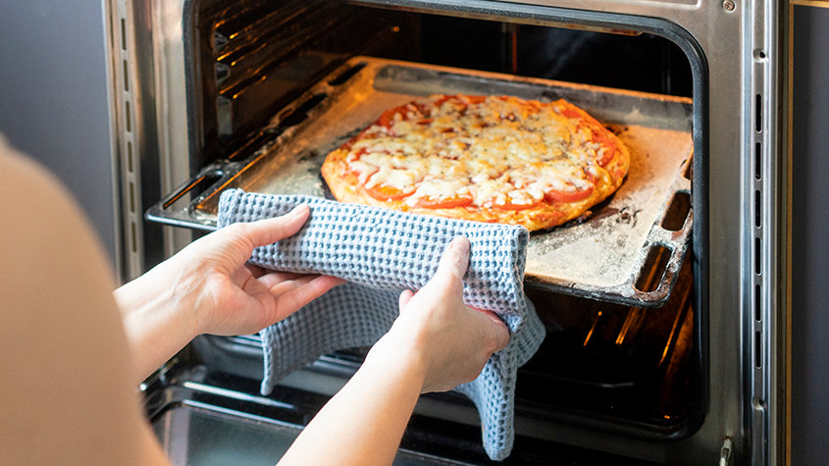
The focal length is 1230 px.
What is the distance between the pizza at (481, 160) and the textured pot holder cloth at (381, 284), measured point to point, in centimetres?
24.9

How far from the spot at (9, 234) is the spot at (81, 175), in centimetres?
55.7

Which one is closer up, the pizza at (481, 160) or the textured pot holder cloth at (381, 284)?
textured pot holder cloth

